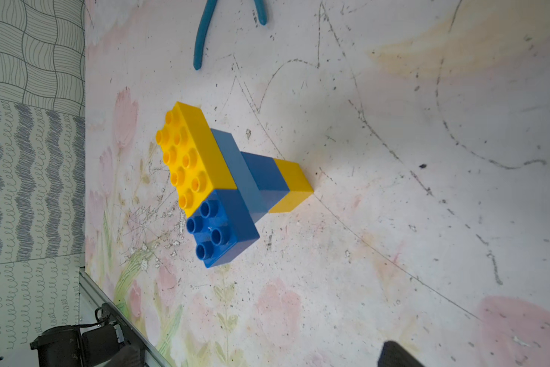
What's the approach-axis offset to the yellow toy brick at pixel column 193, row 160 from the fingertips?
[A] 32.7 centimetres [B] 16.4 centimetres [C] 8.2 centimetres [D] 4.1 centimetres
[C] 8.2 centimetres
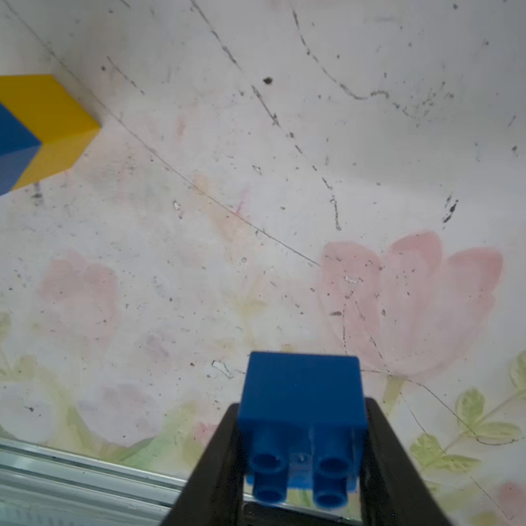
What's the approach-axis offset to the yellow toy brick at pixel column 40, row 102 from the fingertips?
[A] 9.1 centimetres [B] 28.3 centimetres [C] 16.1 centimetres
[A] 9.1 centimetres
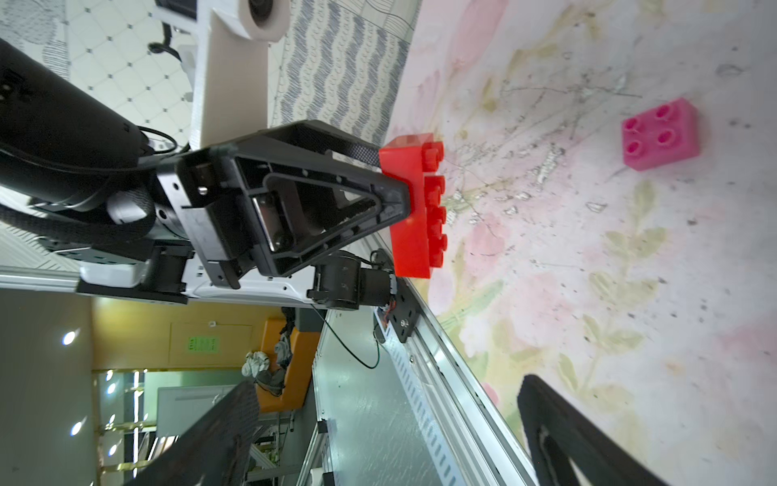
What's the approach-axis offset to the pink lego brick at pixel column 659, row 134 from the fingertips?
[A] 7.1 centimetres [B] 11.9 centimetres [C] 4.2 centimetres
[B] 11.9 centimetres
